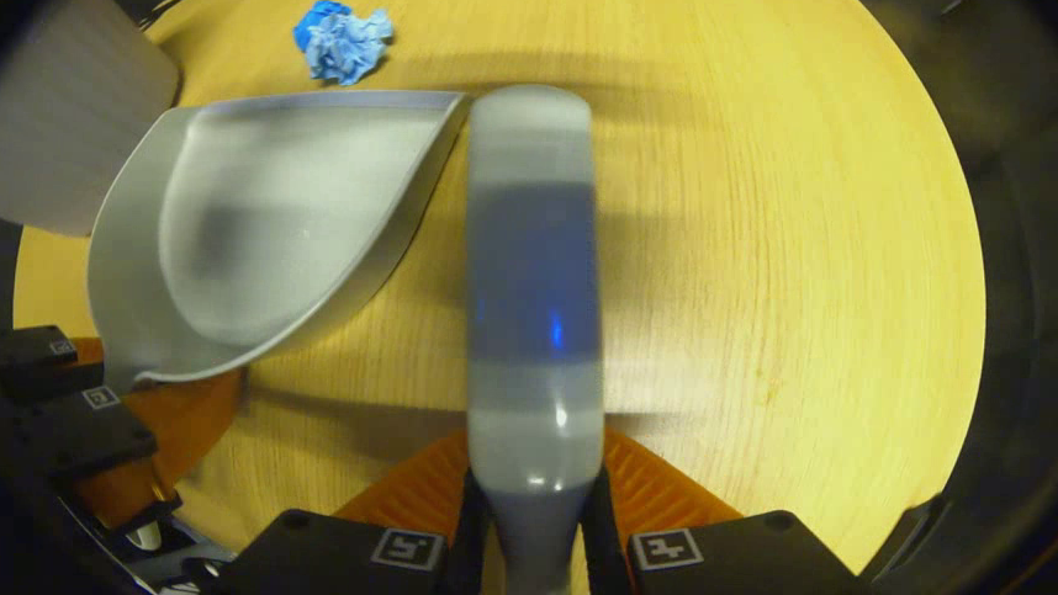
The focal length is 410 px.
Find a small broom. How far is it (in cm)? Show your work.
Location: (533, 295)
Endpoints: (468, 400), (602, 399)
Span in the image = √((602 - 468)² + (400 - 399)²) = 134 px
Actual span ≈ 3.5 cm
Distance = focal length · actual span / span in the image = 410 · 3.5 / 134 = 10.7 cm
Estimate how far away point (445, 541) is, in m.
0.074
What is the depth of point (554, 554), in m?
0.102
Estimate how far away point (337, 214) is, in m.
0.169
